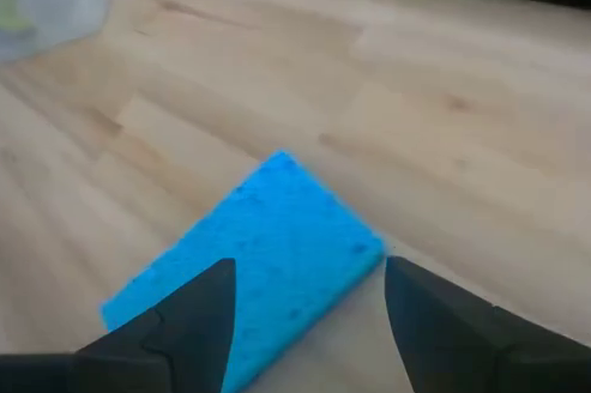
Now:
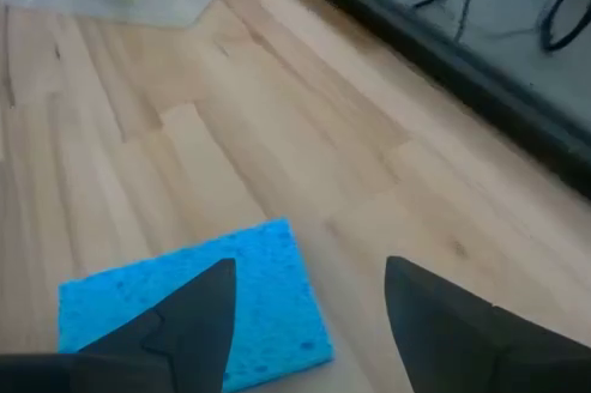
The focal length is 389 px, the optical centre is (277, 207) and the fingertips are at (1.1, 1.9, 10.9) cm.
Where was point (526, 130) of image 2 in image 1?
out of view
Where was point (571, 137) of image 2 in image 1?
out of view
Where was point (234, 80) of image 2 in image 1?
[168, 55]
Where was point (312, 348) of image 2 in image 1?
[363, 248]
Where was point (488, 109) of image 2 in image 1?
out of view
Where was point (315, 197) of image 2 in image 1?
[299, 120]
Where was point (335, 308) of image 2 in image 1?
[366, 208]
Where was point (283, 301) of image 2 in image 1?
[315, 221]
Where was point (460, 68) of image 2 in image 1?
out of view
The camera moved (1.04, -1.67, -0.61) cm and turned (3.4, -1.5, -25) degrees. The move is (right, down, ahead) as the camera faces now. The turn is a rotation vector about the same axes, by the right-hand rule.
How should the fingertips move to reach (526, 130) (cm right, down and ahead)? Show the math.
Same point in image 1: out of view, so can't triangulate
Estimated depth ≈ 19.6 cm
Right of the camera ≈ 12.7 cm
Down from the camera ≈ -3.9 cm
Offset = (right, down, depth) - fingertips = (12.7, -3.9, 19.6) - (1.1, 1.9, 10.9) = (11.6, -5.8, 8.7) cm
Between the fingers? no
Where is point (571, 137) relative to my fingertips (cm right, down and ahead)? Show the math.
Same point in image 1: out of view, so can't triangulate
Estimated depth ≈ 18.5 cm
Right of the camera ≈ 14.2 cm
Down from the camera ≈ -3.4 cm
Offset = (right, down, depth) - fingertips = (14.2, -3.4, 18.5) - (1.1, 1.9, 10.9) = (13.1, -5.3, 7.6) cm
Between the fingers? no
